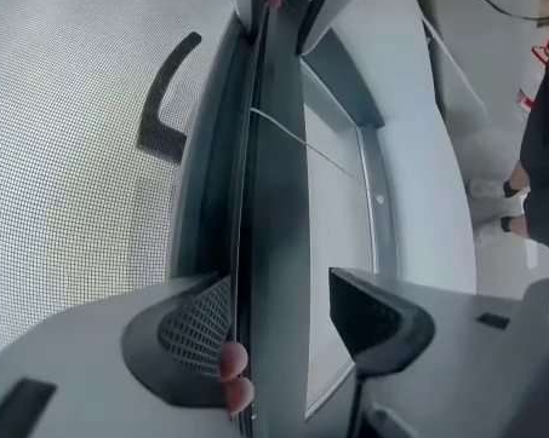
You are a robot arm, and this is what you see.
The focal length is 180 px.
Figure out whether the spot at pixel (182, 101) or the spot at pixel (229, 232) is nearer the camera.
(A) the spot at pixel (182, 101)
(B) the spot at pixel (229, 232)
Answer: B
Determine whether the spot at pixel (177, 270) is positioned farther from the camera than the spot at pixel (148, 186).
(A) No
(B) Yes
Answer: A
How far is the spot at pixel (332, 32) from where the picture was taken?
(A) 0.315 m
(B) 0.218 m
Answer: A
What's the range from the camera to the spot at pixel (112, 209)?
(A) 0.052 m
(B) 0.024 m
(C) 0.011 m
(D) 0.112 m
Answer: D
Depth of the spot at pixel (228, 91) from the viewer?
(A) 0.014 m
(B) 0.053 m
(C) 0.027 m
(D) 0.105 m
Answer: D
How much is the distance from the spot at pixel (177, 270) to the spot at pixel (148, 186)?
(A) 0.083 m
(B) 0.148 m
Answer: A
Quick check: how far is the spot at pixel (332, 32) from the spot at pixel (112, 209)?
(A) 0.593 m
(B) 0.898 m
(C) 0.258 m
(D) 0.391 m
Answer: A
